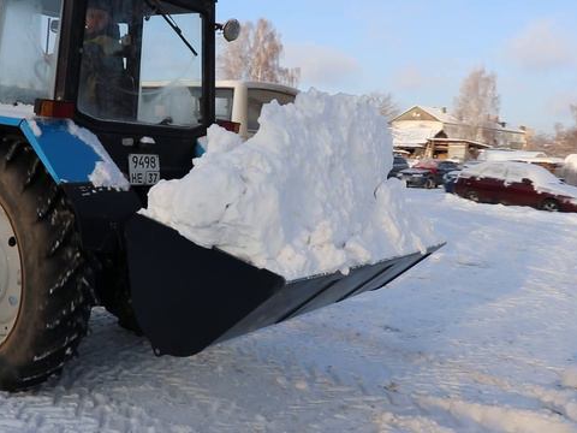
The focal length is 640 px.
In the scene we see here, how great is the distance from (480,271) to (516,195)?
1114 cm

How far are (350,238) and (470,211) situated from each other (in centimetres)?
1242

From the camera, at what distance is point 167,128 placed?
3946mm

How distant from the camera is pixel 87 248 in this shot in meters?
2.91

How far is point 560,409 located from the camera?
3730mm

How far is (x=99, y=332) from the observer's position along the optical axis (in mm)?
4481

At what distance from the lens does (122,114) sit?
367 centimetres

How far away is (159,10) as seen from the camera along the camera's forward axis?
13.0 feet

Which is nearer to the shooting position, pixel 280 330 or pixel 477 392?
pixel 477 392

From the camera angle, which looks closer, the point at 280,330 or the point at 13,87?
the point at 13,87

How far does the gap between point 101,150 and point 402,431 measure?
6.77 feet

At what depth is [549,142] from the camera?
247ft

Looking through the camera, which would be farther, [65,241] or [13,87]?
[13,87]

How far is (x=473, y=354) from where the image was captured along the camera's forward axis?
15.4ft

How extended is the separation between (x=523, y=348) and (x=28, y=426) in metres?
3.59

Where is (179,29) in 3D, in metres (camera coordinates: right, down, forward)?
(-0.70, -1.20, 4.12)

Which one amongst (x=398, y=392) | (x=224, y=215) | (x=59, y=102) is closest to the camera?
(x=224, y=215)

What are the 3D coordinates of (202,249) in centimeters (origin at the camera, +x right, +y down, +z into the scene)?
(-36, 14, 268)

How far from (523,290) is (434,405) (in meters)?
3.83

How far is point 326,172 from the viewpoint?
313cm

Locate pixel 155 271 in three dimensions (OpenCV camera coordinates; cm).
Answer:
(-57, 23, 275)

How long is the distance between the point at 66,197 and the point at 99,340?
5.37 feet

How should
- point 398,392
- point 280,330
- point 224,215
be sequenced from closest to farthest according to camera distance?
point 224,215, point 398,392, point 280,330
